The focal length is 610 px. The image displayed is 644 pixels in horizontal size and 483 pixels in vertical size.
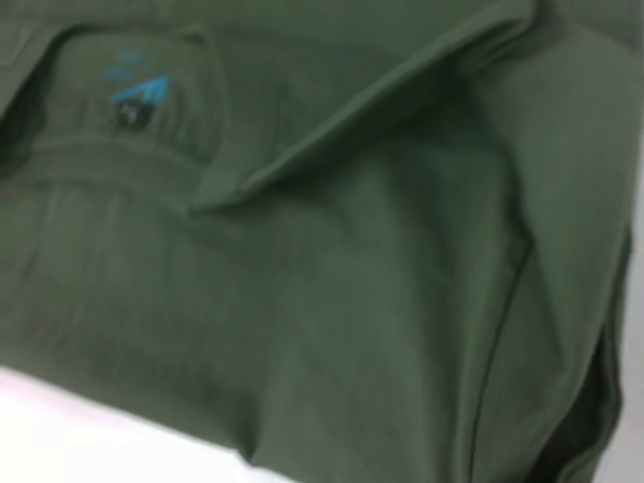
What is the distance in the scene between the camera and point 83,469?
0.283 metres

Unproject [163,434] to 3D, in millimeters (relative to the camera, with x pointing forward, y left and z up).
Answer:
(271, 73, -84)

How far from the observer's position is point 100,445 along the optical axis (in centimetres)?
28.2

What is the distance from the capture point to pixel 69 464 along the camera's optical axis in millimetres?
286

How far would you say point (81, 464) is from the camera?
0.932ft

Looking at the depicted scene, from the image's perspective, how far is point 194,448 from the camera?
10.42 inches

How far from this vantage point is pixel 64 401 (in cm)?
29.3

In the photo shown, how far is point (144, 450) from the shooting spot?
0.273m

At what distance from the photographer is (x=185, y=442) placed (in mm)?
267

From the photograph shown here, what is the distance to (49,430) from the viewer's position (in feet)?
0.963

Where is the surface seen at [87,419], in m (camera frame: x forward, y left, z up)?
(0.287, 0.112, -0.082)

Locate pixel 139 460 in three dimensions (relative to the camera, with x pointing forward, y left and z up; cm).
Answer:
(27.4, 8.4, -9.6)
